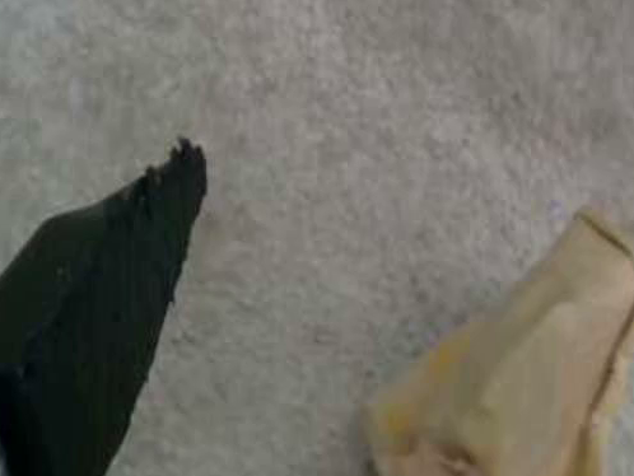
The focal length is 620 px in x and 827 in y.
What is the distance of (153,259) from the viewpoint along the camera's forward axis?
105 millimetres

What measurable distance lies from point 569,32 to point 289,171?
0.14 m

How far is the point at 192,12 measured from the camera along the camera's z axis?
21.3cm

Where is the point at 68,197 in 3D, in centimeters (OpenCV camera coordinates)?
(-7.0, -0.9, 18.8)

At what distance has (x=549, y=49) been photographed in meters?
0.26

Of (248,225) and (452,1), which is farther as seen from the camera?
(452,1)

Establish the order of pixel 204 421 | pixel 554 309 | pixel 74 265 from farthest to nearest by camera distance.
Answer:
pixel 204 421 > pixel 554 309 > pixel 74 265

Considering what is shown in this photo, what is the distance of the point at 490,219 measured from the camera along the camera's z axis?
0.23 m

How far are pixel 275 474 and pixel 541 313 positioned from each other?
0.288ft

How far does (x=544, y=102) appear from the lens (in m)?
0.25

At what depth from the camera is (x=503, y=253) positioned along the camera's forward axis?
0.732ft

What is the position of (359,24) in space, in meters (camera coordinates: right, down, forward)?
(0.016, -0.061, 0.232)

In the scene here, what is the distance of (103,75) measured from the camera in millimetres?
200

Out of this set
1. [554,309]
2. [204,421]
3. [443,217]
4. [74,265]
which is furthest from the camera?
[443,217]

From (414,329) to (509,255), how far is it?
46 millimetres

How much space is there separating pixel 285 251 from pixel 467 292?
0.213 ft

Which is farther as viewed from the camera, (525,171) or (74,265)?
(525,171)

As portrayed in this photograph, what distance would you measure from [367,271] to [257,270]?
36mm

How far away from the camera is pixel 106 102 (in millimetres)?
198

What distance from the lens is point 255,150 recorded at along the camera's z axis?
209mm

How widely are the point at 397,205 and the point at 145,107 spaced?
0.282ft

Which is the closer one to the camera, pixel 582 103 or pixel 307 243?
pixel 307 243

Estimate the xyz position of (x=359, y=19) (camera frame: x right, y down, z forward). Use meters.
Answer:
(0.016, -0.063, 0.233)
